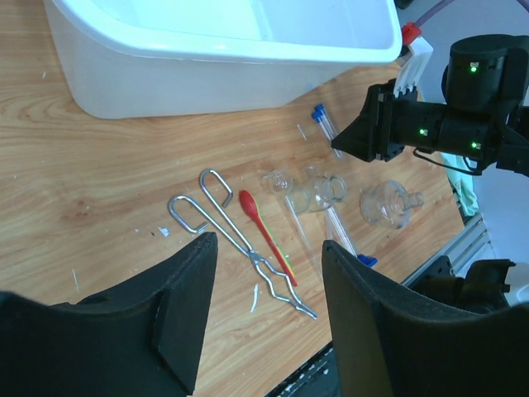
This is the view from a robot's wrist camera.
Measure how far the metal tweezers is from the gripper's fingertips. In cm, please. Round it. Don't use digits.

Twenty-six centimetres

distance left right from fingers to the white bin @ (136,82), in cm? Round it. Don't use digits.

Left eleven centimetres

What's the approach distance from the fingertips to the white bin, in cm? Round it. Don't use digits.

Fifteen centimetres

